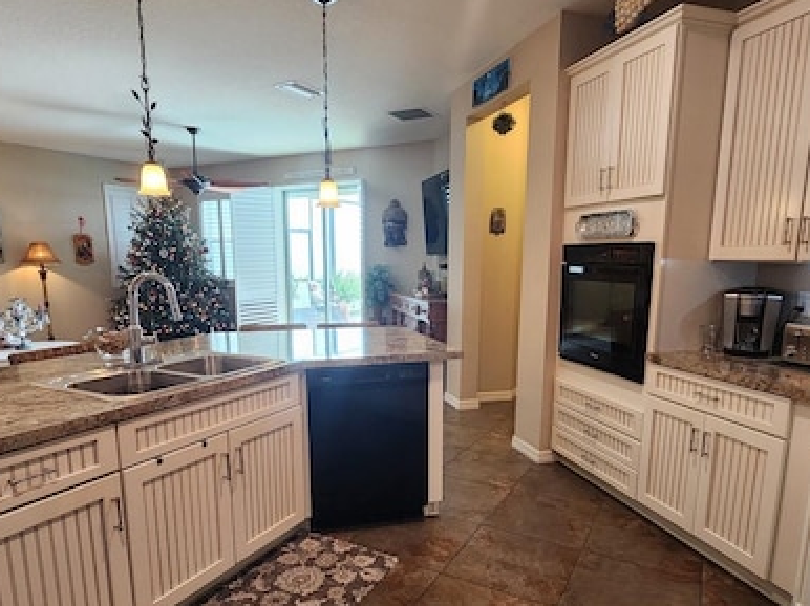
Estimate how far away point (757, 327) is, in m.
2.428
